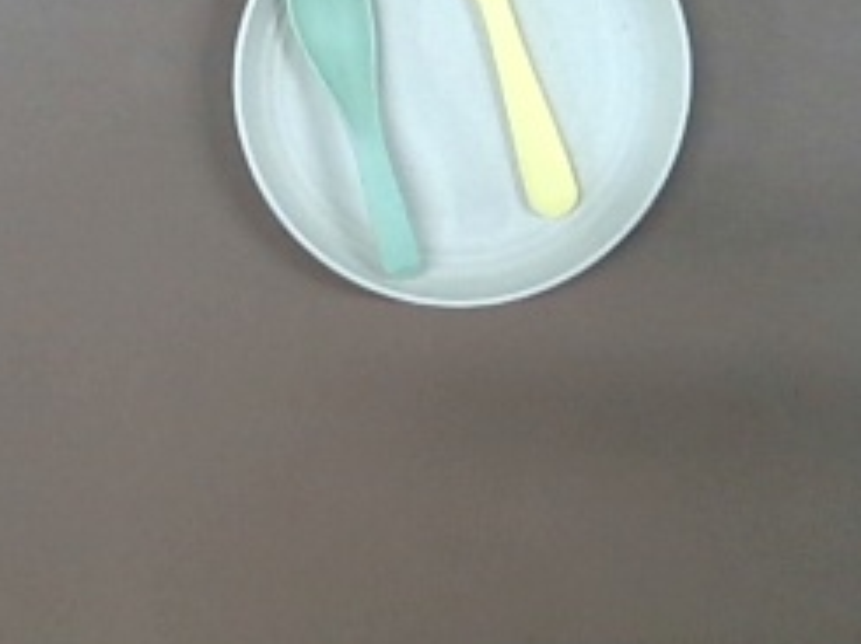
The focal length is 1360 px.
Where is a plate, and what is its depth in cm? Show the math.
Pixel: (446, 145)
Endpoints: (232, 78), (691, 78)
Size in pixels = 691 - 232 = 459 px
True size ~ 20.4 cm
Distance from the camera = focal length * true size / size in pixels = 1360 * 20.4 / 459 = 60.4 cm
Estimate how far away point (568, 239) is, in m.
0.617
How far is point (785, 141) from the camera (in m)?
0.615
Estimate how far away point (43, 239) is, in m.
0.631
